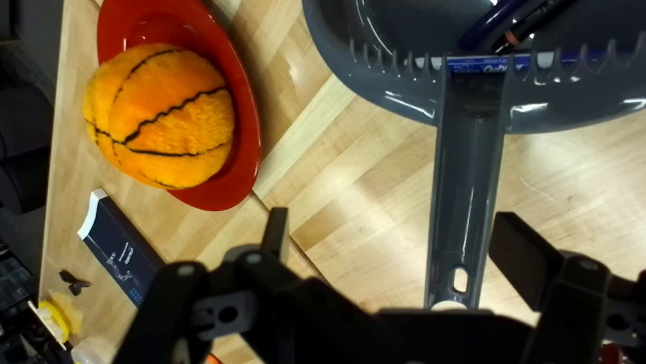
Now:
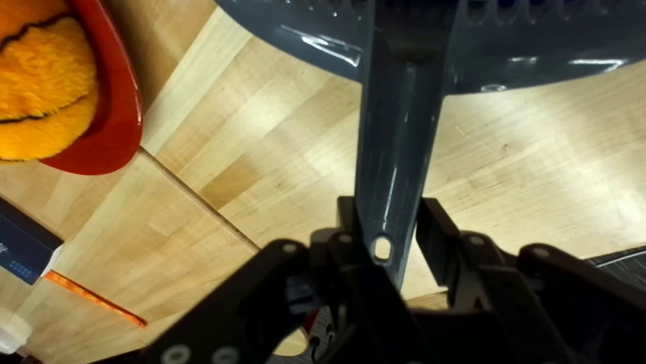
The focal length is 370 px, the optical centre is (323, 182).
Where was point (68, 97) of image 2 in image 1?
[214, 143]
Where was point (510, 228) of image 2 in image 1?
hidden
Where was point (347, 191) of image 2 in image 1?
[422, 238]
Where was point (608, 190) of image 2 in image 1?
out of view
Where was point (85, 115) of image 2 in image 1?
[221, 158]
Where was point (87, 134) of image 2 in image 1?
[216, 176]
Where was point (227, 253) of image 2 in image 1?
hidden
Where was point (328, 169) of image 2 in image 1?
[405, 215]
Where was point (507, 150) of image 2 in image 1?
[572, 202]
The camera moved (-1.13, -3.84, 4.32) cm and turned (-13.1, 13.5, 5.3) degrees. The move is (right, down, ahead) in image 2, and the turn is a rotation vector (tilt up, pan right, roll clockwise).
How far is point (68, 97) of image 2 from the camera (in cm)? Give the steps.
Same point in image 1: (214, 143)
Lens distortion: small
Without the rotation = (214, 143) rotated by (13.1, -13.5, -5.3) degrees = (93, 61)
Parallax in y = 61 - 97 = -36 px
Pixels from centre = 61 - 182 = -121 px
Depth = (focal length · move down - pixels from centre · move ahead) / parallax = (370 · (-3.84) - (-121) · 4.32) / (-36) = (-1420.8 - (-522.72)) / (-36) = -898.08 / (-36) = 24.9 cm
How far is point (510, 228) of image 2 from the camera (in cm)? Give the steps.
Same point in image 1: hidden, so can't triangulate
Depth ≈ 26.0 cm
